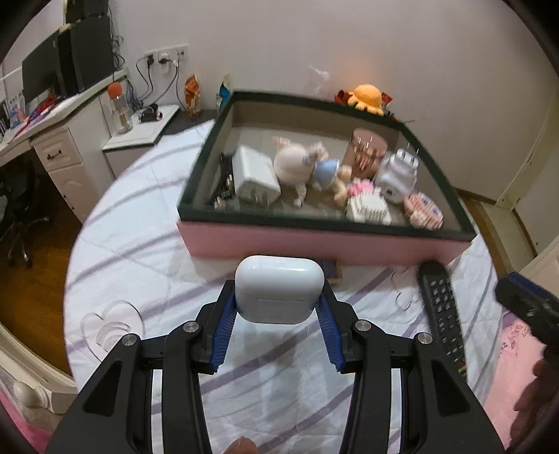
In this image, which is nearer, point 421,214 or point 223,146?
point 421,214

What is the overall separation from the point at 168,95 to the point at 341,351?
129.1 centimetres

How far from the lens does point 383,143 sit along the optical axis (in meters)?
0.221

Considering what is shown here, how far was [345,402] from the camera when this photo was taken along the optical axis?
4.46 inches

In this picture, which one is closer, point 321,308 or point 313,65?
point 321,308

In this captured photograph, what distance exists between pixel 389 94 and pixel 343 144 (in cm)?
105.6

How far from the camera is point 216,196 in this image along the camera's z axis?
0.197 meters

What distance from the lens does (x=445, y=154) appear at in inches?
48.70

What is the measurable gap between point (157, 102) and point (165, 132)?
31.0cm

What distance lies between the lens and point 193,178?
0.154 meters

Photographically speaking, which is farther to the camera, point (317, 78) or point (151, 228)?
point (317, 78)

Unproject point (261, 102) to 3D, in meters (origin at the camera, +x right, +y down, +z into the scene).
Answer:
(-0.019, -0.189, 0.279)

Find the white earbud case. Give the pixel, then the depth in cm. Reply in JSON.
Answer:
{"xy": [278, 293], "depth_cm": 9.5}

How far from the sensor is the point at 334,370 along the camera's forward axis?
0.426 ft

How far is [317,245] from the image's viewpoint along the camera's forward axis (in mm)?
158

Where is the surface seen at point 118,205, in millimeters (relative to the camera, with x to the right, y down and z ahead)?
(-173, -27, 192)

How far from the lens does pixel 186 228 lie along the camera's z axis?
142 mm

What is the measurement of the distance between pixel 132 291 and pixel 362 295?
0.194 metres
